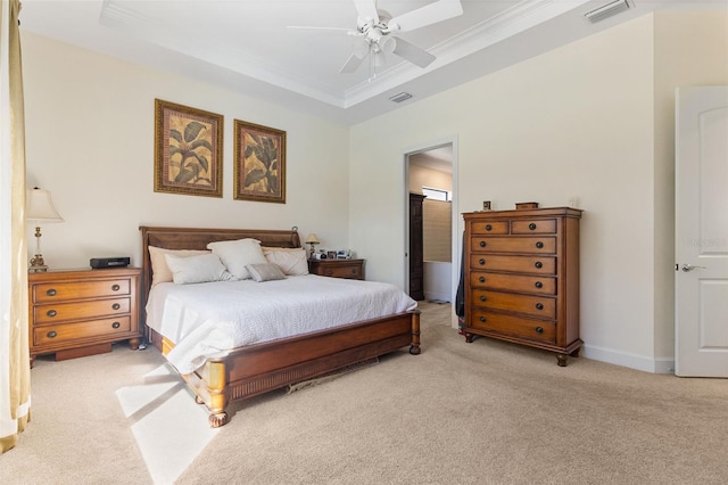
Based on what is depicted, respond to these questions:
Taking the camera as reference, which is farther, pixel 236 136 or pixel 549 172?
pixel 236 136

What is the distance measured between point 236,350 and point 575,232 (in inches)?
120

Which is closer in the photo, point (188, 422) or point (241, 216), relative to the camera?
point (188, 422)

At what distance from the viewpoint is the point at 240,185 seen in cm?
471

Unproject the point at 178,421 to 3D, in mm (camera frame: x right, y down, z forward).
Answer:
(-1120, 1079, 2113)

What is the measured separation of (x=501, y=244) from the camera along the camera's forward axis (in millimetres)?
3461

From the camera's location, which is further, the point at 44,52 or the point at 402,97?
the point at 402,97

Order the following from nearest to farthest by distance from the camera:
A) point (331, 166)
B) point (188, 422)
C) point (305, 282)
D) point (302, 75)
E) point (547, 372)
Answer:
point (188, 422) < point (547, 372) < point (305, 282) < point (302, 75) < point (331, 166)

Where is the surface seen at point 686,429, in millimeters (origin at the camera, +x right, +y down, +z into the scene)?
(1849, 1073, 2012)

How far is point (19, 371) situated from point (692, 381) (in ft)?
14.7

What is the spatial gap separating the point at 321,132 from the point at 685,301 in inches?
191

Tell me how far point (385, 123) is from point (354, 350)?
147 inches

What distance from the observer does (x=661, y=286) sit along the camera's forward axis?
2969 mm

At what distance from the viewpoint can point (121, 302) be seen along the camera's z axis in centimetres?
340

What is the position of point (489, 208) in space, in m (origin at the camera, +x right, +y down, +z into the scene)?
(1.42, -0.38, 3.96)

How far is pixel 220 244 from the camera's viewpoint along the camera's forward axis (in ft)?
13.1

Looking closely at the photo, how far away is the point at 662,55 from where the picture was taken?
296 centimetres

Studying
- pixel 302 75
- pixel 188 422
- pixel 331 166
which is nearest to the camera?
pixel 188 422

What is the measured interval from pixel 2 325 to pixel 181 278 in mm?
1632

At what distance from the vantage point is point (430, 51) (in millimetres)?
3871

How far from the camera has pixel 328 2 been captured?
10.3ft

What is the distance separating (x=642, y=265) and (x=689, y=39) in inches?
76.1

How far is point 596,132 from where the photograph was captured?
3.28 meters
